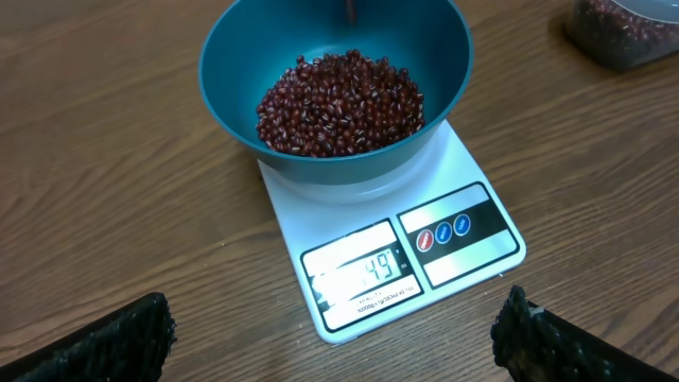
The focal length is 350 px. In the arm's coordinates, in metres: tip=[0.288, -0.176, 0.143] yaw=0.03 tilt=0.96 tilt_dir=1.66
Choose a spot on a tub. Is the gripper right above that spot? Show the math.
Tub: at (626, 25)
Spot straight below the gripper: (356, 351)
Gap right in the image ~ 0.220 m
Gap up in the image ~ 0.232 m
Image right, in the arm's axes = (cos(yaw), sin(yaw)) = (cos(0.03), sin(0.03)) = (1.000, 0.030)
Image up, in the arm's axes = (-sin(yaw), cos(yaw)) = (-0.030, 1.000)
Move = gap right * image right + gap up * image up = 0.220 * (1.000, 0.030) + 0.232 * (-0.030, 1.000) = (0.213, 0.239) m
Target = tip + move = (0.288, -0.176) + (0.213, 0.239) = (0.501, 0.063) m
Length of the move = sqrt(0.213**2 + 0.239**2) = 0.320 m
Lined up (within 0.02 m)? 0.320 >= 0.02, so no
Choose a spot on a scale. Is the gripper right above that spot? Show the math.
Scale: at (468, 174)
Spot straight below the gripper: (356, 351)
Gap right in the image ~ 0.085 m
Gap up in the image ~ 0.117 m
Image right, in the arm's axes = (cos(yaw), sin(yaw)) = (cos(0.03), sin(0.03)) = (1.000, 0.030)
Image up, in the arm's axes = (-sin(yaw), cos(yaw)) = (-0.030, 1.000)
Move = gap right * image right + gap up * image up = 0.085 * (1.000, 0.030) + 0.117 * (-0.030, 1.000) = (0.081, 0.120) m
Target = tip + move = (0.288, -0.176) + (0.081, 0.120) = (0.369, -0.056) m
Length of the move = sqrt(0.081**2 + 0.120**2) = 0.145 m
Lined up (within 0.02 m)? 0.145 >= 0.02, so no
